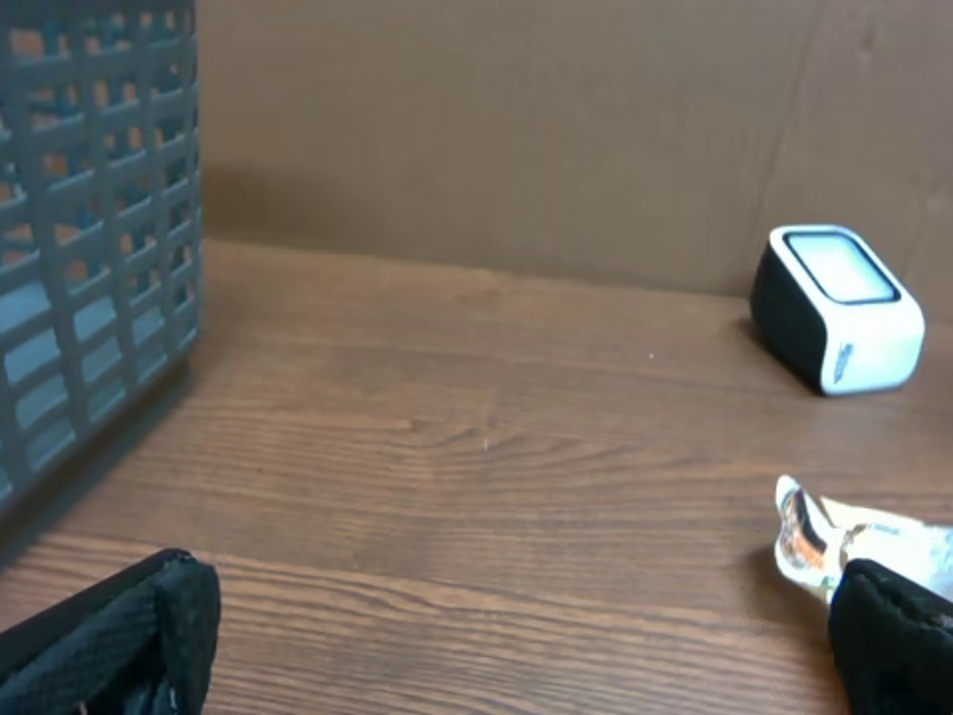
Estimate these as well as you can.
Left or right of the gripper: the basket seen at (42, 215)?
left
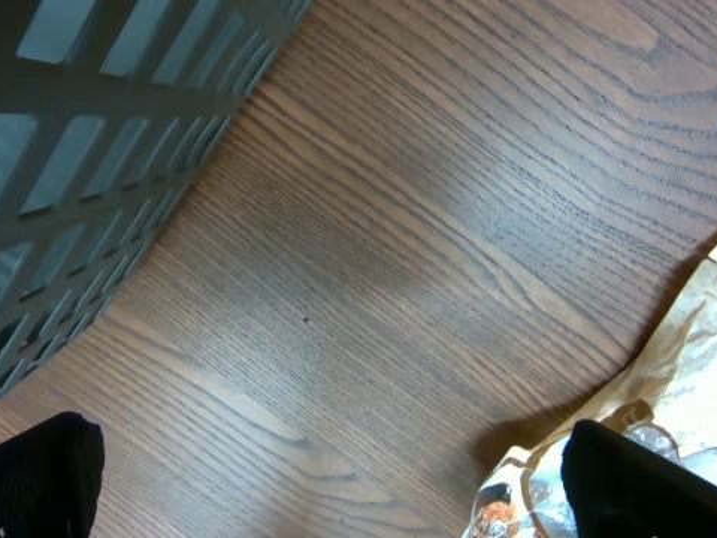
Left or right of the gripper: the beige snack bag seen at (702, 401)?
right
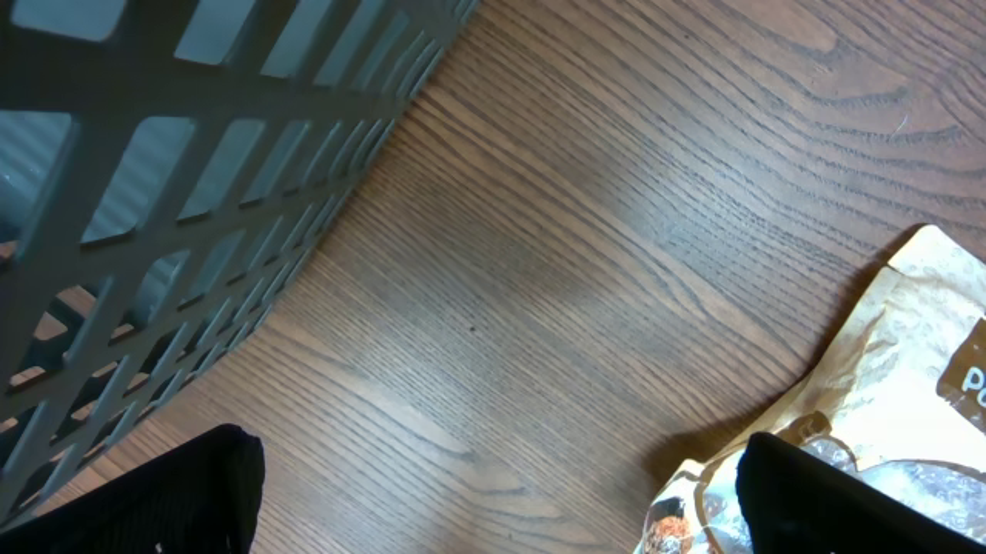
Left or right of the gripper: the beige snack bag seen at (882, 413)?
right
